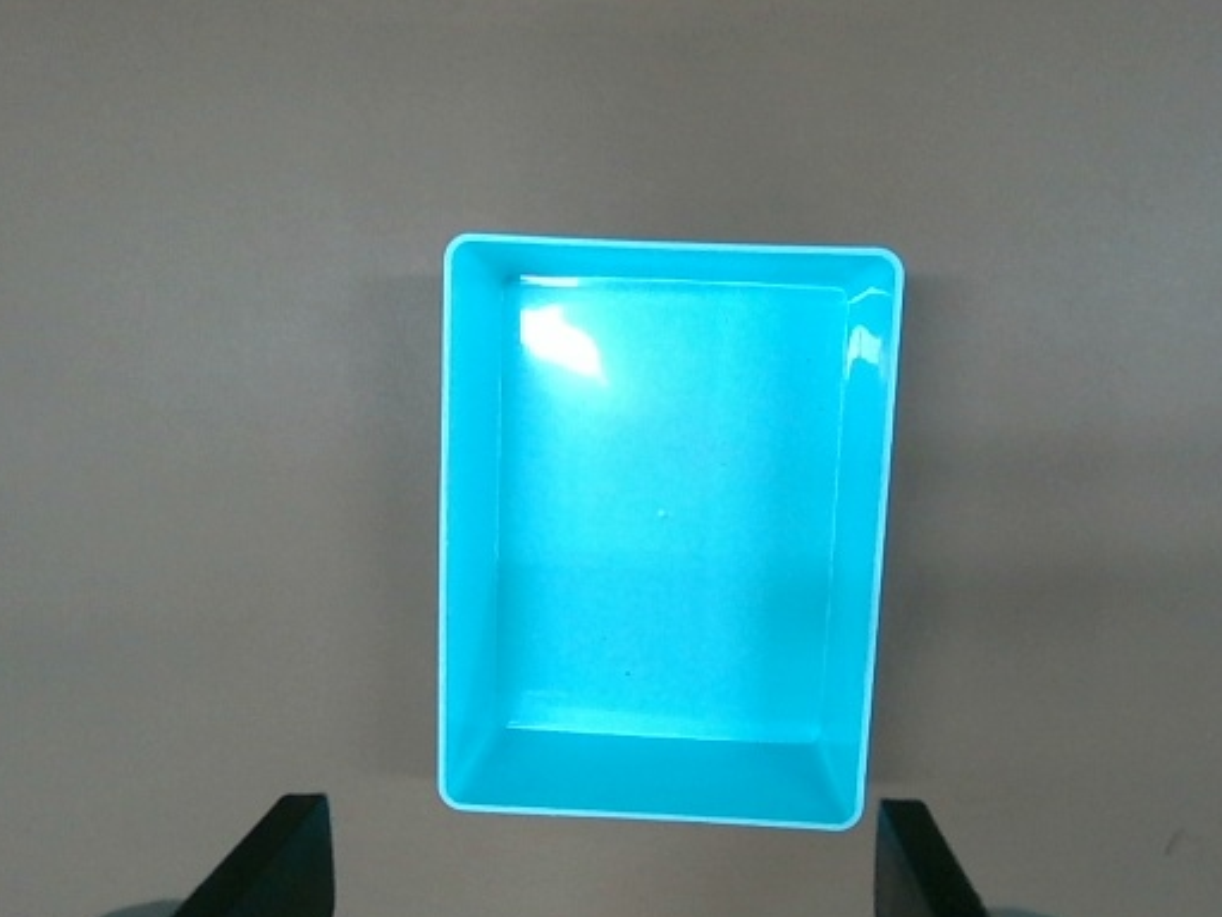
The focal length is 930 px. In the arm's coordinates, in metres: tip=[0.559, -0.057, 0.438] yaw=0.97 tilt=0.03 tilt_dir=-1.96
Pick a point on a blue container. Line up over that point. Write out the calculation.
Blue container: at (667, 550)
Going straight down, the gripper lands at: (664, 534)
Gap right in the picture: about 0.002 m
Gap up in the picture: about -0.011 m
Picture right, in the arm's axes = (cos(yaw), sin(yaw)) = (cos(0.97), sin(0.97)) = (0.565, 0.825)
Picture up, in the arm's axes = (-sin(yaw), cos(yaw)) = (-0.825, 0.565)
Move = gap right * picture right + gap up * picture up = 0.002 * (0.565, 0.825) + (-0.011) * (-0.825, 0.565) = (0.010, -0.005) m
Goal = tip + move = (0.559, -0.057) + (0.010, -0.005) = (0.569, -0.062) m
Distance to move = sqrt(0.010^2 + (-0.005)^2) = 0.011 m
Lined up to begin with (within 0.02 m)? 0.011 < 0.02, so yes
